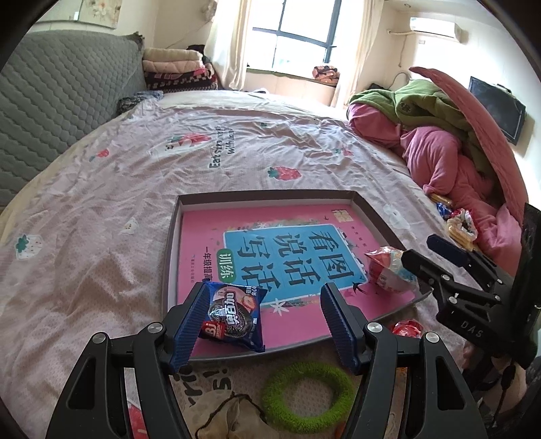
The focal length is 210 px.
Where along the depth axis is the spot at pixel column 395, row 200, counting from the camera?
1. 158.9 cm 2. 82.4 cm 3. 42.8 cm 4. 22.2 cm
3
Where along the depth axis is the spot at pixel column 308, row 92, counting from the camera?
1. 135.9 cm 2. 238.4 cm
2
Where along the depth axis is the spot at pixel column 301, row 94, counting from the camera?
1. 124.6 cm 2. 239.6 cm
2
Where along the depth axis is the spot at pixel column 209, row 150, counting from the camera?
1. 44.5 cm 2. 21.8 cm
1
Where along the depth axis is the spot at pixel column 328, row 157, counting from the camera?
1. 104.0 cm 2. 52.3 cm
2
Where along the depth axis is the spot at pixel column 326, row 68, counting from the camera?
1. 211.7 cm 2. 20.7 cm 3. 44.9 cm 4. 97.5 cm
1
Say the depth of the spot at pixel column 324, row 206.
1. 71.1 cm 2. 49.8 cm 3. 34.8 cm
3
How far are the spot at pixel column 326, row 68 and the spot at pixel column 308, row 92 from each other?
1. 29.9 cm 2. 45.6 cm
2
